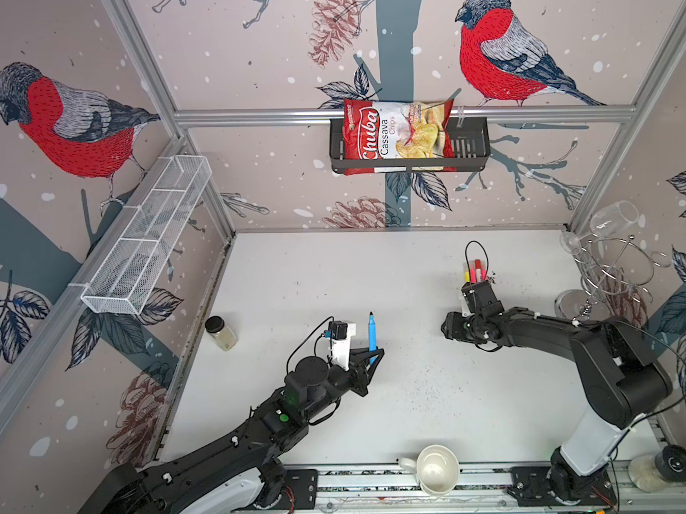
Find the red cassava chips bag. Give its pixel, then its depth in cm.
(379, 136), 89.9 cm
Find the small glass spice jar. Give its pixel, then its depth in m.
(217, 328), 0.884 m
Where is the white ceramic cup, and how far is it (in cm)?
(436, 465), 76.8 cm
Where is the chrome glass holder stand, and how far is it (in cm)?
(617, 270), 103.2 cm
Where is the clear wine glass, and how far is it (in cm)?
(624, 212), 82.2 cm
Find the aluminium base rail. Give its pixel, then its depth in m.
(327, 504), 0.728 m
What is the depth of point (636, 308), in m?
0.963
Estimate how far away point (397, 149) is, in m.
0.897
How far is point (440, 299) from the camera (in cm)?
108.3
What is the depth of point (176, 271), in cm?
99.0
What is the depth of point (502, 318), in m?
0.709
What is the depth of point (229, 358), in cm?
95.2
